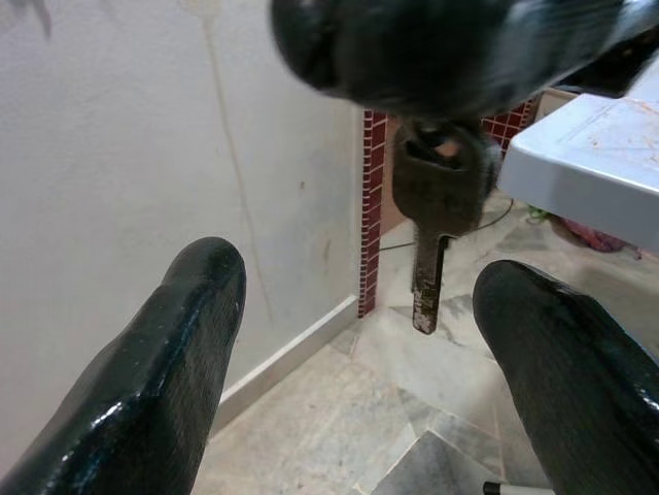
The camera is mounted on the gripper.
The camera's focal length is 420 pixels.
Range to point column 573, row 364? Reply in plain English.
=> The estimated depth of point column 573, row 364 from the camera is 2.7 inches.
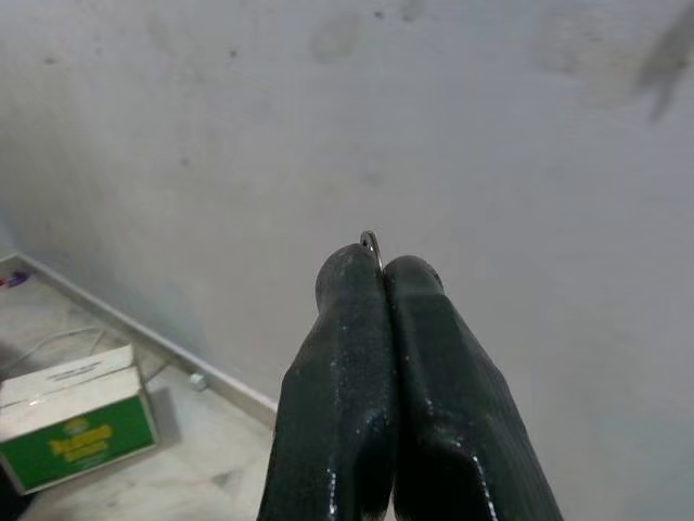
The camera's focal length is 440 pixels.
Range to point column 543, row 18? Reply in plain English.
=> The estimated depth of point column 543, row 18 from the camera is 15.1 inches.
